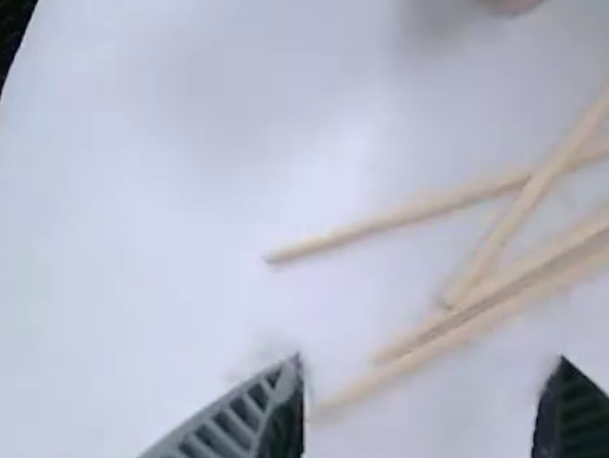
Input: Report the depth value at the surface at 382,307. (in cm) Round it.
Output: 24 centimeters
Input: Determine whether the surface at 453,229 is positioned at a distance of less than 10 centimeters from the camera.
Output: no
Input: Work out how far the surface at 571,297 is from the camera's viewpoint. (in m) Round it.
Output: 0.20 meters
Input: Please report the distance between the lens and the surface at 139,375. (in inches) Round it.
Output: 13 inches
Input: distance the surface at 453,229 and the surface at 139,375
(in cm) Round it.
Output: 17 centimeters
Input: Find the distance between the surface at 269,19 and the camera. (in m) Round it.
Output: 0.28 meters
